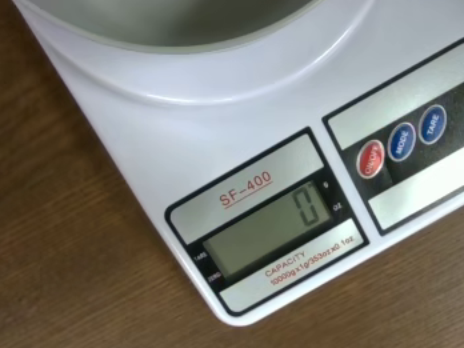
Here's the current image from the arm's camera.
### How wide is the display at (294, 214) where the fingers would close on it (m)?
About 0.018 meters.

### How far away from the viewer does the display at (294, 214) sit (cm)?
About 18.0 centimeters.

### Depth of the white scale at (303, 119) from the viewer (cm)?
About 17.0 centimeters.

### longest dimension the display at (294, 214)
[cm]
About 5.1 centimeters.

